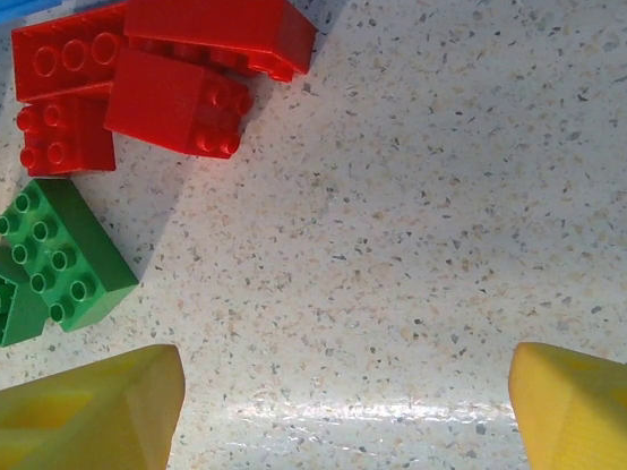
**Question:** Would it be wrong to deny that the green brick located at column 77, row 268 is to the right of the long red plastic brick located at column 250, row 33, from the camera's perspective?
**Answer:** No

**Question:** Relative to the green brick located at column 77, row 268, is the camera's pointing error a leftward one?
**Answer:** No

